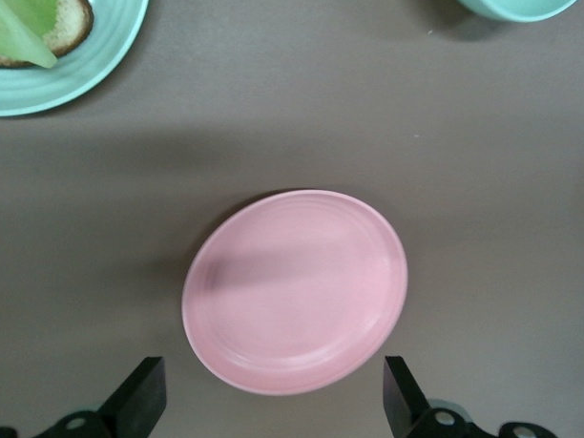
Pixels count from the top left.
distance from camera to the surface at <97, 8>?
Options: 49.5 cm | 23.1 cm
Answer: 23.1 cm
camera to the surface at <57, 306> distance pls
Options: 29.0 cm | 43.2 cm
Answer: 29.0 cm
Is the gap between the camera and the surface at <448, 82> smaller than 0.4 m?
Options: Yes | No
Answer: Yes
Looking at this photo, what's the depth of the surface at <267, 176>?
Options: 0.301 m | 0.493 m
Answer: 0.301 m
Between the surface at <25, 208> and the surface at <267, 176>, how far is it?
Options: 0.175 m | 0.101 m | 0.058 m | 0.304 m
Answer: 0.175 m
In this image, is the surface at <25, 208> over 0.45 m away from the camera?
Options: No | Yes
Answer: No
